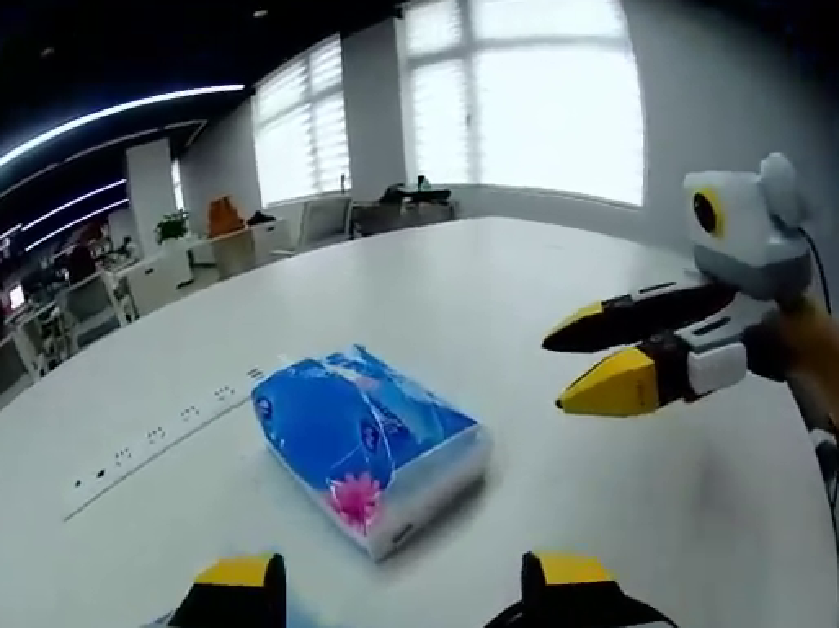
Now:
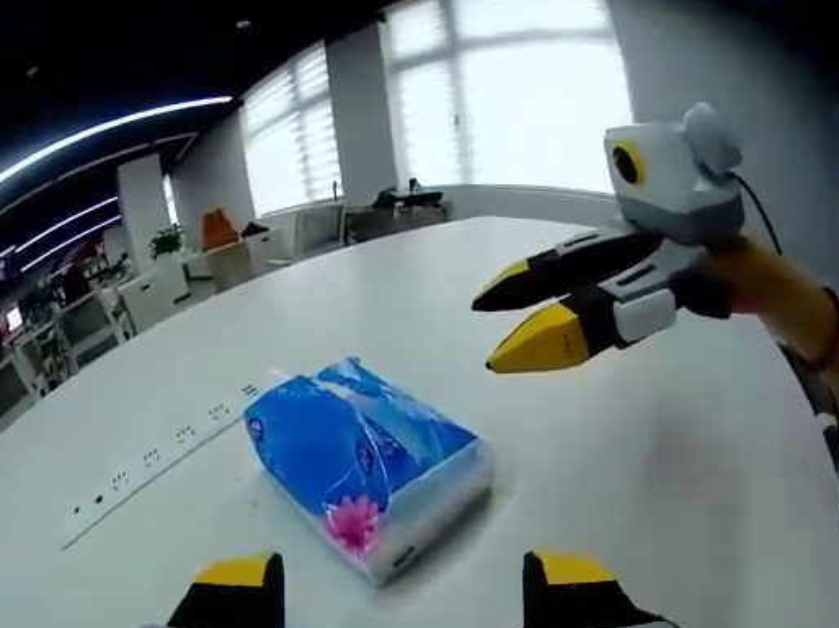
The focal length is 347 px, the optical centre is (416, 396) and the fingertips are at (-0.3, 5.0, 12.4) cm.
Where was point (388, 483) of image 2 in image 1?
[391, 460]
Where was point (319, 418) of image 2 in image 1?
[325, 398]
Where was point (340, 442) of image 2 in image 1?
[345, 422]
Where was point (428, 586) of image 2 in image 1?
[424, 561]
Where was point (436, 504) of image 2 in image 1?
[435, 484]
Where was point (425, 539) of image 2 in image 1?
[423, 517]
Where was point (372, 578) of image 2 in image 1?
[372, 553]
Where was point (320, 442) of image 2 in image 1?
[326, 422]
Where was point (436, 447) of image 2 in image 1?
[438, 428]
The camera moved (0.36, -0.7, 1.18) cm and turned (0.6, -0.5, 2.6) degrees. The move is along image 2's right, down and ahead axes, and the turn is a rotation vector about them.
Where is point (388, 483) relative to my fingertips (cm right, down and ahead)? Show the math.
Same point in image 1: (391, 460)
Lens distortion: too large to triangulate
Depth by eye ≈ 15.5 cm
Right of the camera = (x − centre x) × depth / focal length = (388 − 416) × 15.5 / 347 = -1.3 cm
Down from the camera = (y − centre y) × depth / focal length = (483 − 396) × 15.5 / 347 = 3.9 cm
Offset = (right, down, depth) − fingertips = (-1.3, 3.9, 15.5) − (-0.3, 5.0, 12.4) = (-1.0, -1.1, 3.1) cm
Between the fingers? no
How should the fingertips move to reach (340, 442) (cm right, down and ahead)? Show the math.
Same point in image 1: (345, 422)
Lens distortion: too large to triangulate
Depth by eye ≈ 17.6 cm
Right of the camera ≈ -4.0 cm
Down from the camera ≈ 2.4 cm
Offset = (right, down, depth) − fingertips = (-4.0, 2.4, 17.6) − (-0.3, 5.0, 12.4) = (-3.7, -2.6, 5.2) cm
Between the fingers? no
